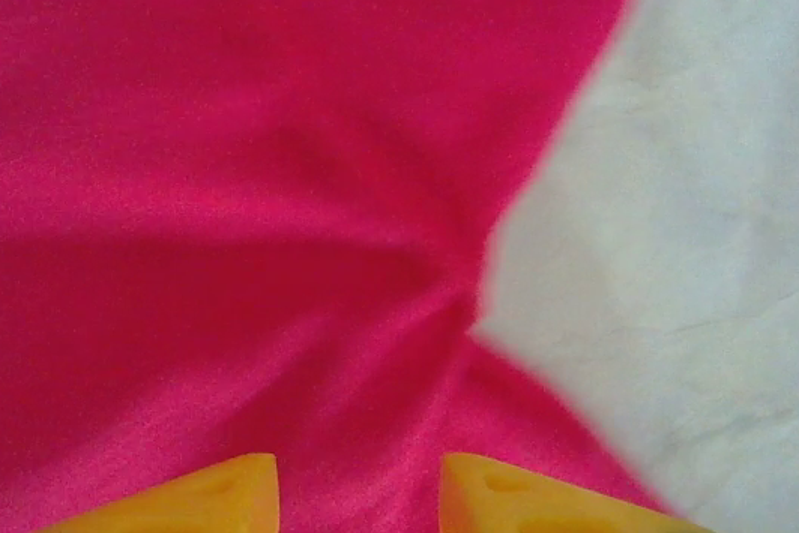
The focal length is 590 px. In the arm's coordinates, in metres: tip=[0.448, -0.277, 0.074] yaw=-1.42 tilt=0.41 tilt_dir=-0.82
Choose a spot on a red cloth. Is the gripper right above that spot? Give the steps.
Red cloth: pixel (209, 146)
Where the gripper would land: (283, 365)
Error right in the picture ~ -0.014 m
Error up in the picture ~ 0.052 m
Picture right, in the arm's axes = (cos(yaw), sin(yaw)) = (cos(-1.42), sin(-1.42)) = (0.150, -0.989)
Picture up, in the arm's axes = (-sin(yaw), cos(yaw)) = (0.989, 0.150)
Move = error right * picture right + error up * picture up = -0.014 * (0.150, -0.989) + 0.052 * (0.989, 0.150) = (0.049, 0.022) m
Target = tip + move = (0.448, -0.277) + (0.049, 0.022) = (0.497, -0.255) m
Distance to move = sqrt(0.049**2 + 0.022**2) = 0.054 m
Lined up (within 0.02 m)? 0.054 >= 0.02, so no
